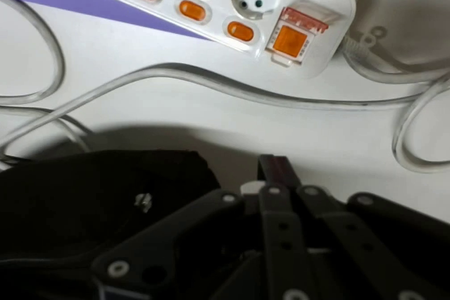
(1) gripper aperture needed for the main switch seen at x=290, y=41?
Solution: 2.2 cm
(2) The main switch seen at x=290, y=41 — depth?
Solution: 26.5 cm
